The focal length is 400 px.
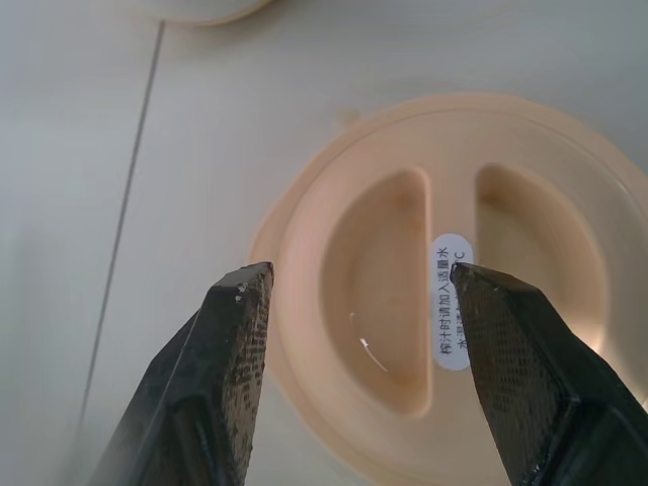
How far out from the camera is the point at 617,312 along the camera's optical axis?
0.11 meters

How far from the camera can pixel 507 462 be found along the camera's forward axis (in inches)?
2.81

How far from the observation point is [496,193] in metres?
0.13

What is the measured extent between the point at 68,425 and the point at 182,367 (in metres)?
0.17

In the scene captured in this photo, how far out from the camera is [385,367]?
136 millimetres

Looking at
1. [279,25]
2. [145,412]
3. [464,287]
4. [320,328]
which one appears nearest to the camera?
[145,412]

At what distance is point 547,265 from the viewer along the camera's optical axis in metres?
0.12

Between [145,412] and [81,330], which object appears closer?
[145,412]

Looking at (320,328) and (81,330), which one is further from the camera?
(81,330)

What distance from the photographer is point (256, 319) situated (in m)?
0.08

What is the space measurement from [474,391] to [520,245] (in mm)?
50

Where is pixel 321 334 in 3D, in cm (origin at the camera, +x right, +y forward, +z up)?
(0.0, 12.9, -2.9)

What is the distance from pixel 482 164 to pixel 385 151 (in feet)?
0.10

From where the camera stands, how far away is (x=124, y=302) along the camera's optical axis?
18.6 cm

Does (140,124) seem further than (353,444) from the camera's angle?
Yes

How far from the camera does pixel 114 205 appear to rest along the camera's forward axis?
0.638 feet

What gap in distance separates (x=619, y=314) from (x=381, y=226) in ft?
0.25

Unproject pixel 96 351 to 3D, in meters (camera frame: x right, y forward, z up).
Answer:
(-0.106, 0.187, -0.051)

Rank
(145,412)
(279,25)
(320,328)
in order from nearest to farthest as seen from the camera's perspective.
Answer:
(145,412) → (320,328) → (279,25)

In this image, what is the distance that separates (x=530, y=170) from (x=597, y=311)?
4.6 centimetres

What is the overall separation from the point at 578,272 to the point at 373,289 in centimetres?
6.4

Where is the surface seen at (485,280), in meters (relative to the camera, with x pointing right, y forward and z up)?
(0.035, 0.085, -0.008)

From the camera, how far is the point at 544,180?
0.397ft
